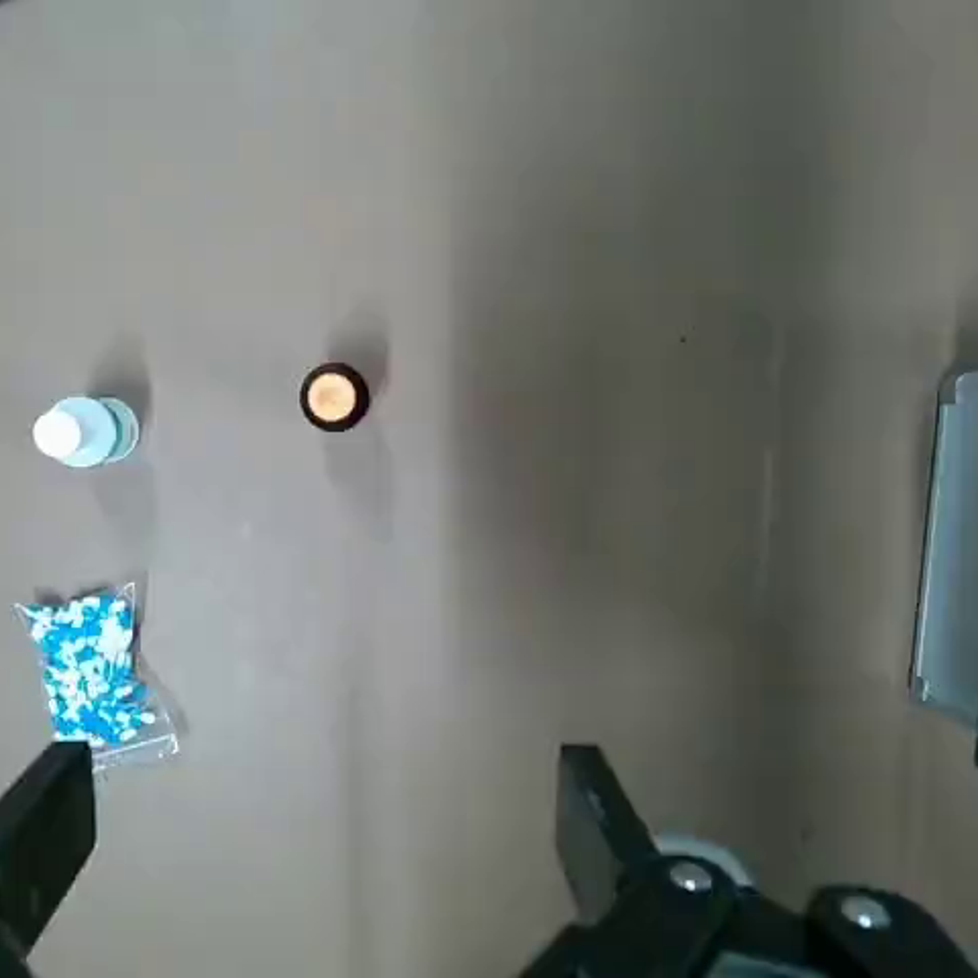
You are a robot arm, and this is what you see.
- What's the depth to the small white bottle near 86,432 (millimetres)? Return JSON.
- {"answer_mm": 496}
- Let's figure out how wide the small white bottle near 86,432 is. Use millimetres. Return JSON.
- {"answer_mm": 44}
